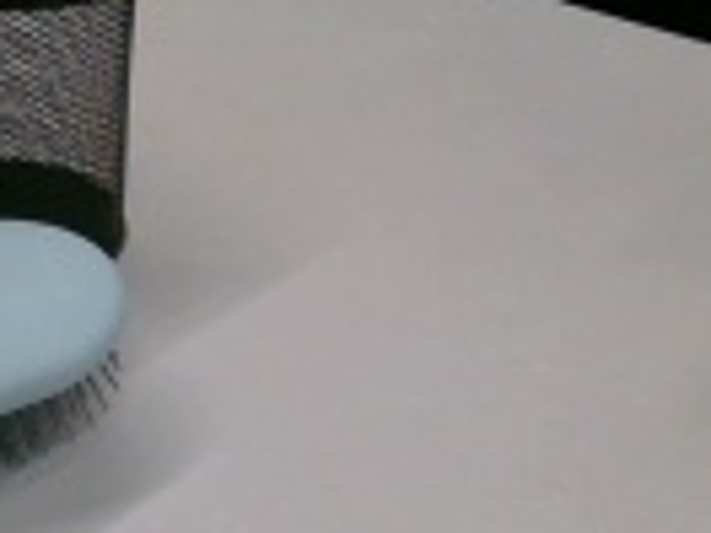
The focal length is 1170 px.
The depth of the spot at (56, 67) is 32.3 cm.
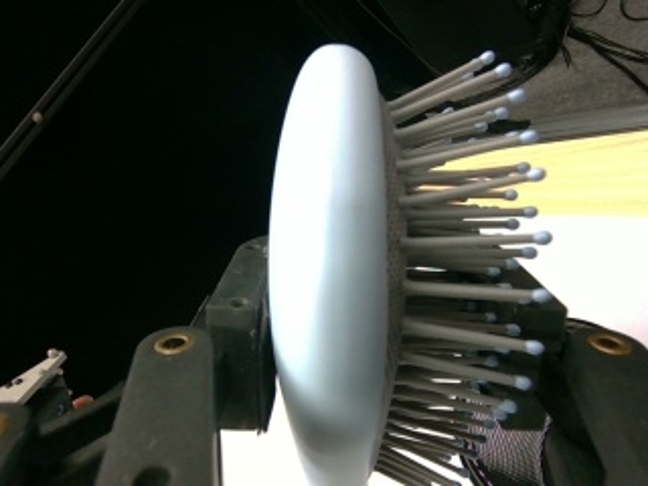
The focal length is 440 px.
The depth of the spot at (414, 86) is 151.2 cm.
